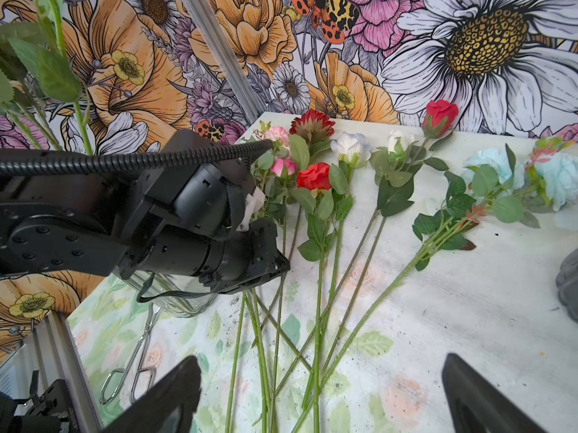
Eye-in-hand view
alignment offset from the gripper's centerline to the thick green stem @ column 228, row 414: left by 120 mm, down by 256 mm
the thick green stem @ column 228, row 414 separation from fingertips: 305 mm
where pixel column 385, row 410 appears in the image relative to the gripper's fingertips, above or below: below
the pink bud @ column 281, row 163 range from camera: 494 mm
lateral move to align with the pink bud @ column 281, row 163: left by 82 mm
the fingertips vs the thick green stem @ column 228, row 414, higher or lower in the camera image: higher
